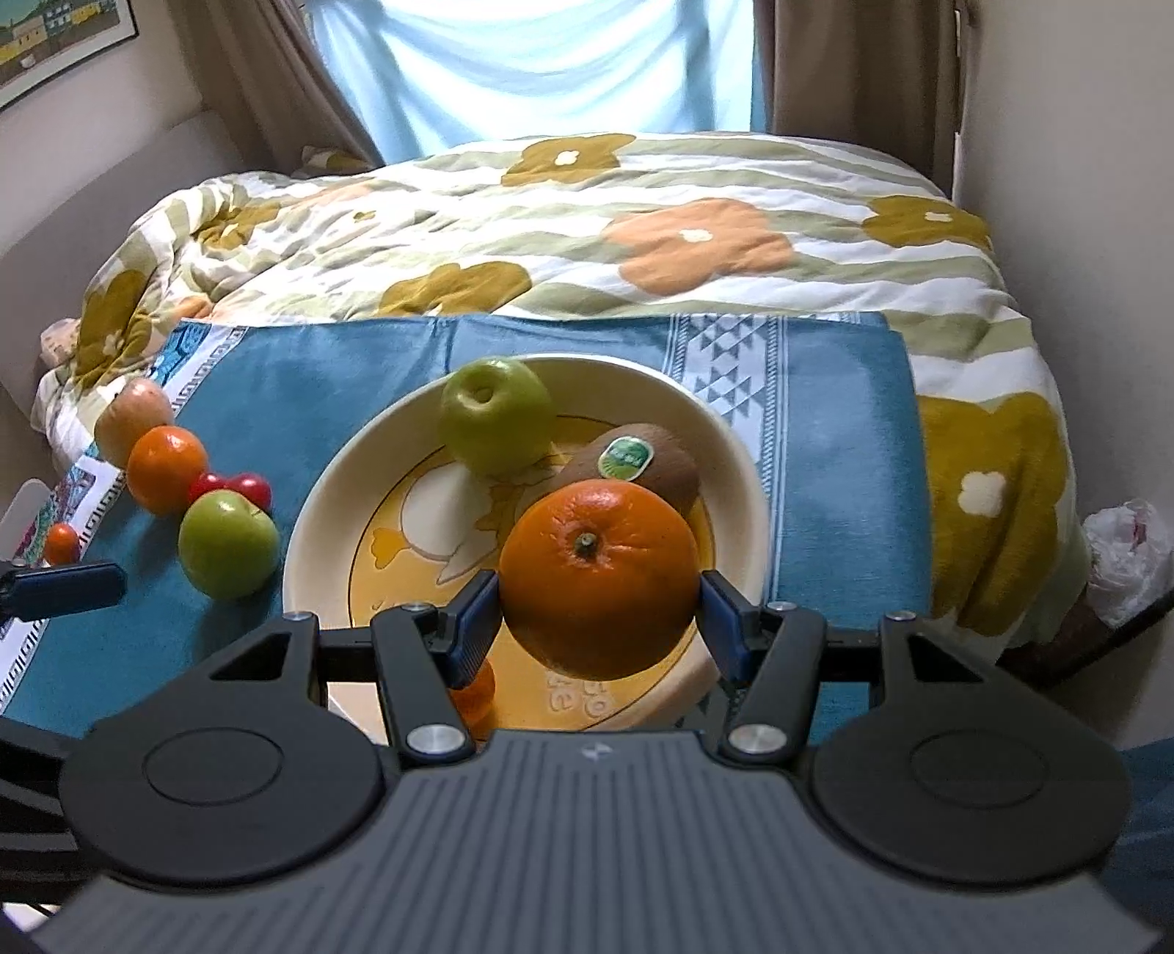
Tell me if the tangerine @ [596, 568] is wider than 1 inch. Write 1 for yes and 0 for no.

1

closer to camera: the kiwi @ [670, 475] or the tangerine @ [596, 568]? Use a full sentence.

Checking the kiwi @ [670, 475] against the tangerine @ [596, 568], the one with less depth is the tangerine.

From the camera's point of view, is the green apple @ [230, 541] or the blue cloth @ [821, 405] farther away? Use a full sentence.

Between the blue cloth @ [821, 405] and the green apple @ [230, 541], the object deeper in the scene is the blue cloth.

